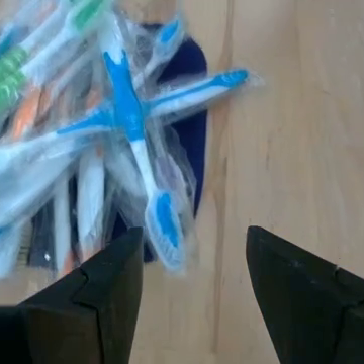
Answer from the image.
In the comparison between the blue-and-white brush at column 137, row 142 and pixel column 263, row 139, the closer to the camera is the blue-and-white brush at column 137, row 142.
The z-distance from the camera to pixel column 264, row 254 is 9 cm.
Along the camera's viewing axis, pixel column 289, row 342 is 8 cm out.
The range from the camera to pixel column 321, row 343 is 7 cm.
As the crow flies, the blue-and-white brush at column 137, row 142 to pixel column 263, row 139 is 8 cm.
